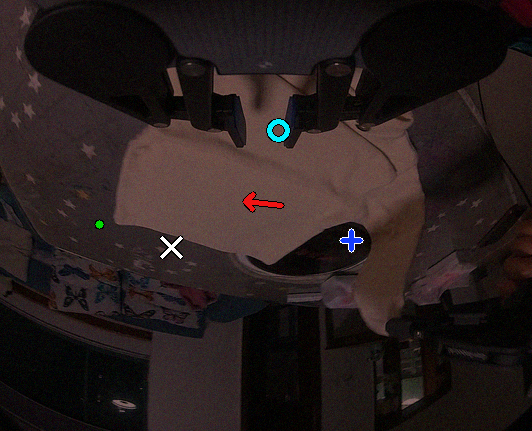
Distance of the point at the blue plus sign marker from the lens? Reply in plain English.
The point at the blue plus sign marker sits about 40.8 centimeters away.
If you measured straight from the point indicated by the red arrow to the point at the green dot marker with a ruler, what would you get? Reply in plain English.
approx 28.4 centimeters
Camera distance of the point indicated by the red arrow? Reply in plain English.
Around 30.0 centimeters.
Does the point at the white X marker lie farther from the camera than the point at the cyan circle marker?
Yes.
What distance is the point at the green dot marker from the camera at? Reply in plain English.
That's 36.7 centimeters.
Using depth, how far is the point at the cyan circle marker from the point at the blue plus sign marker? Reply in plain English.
Just about 27.4 centimeters.
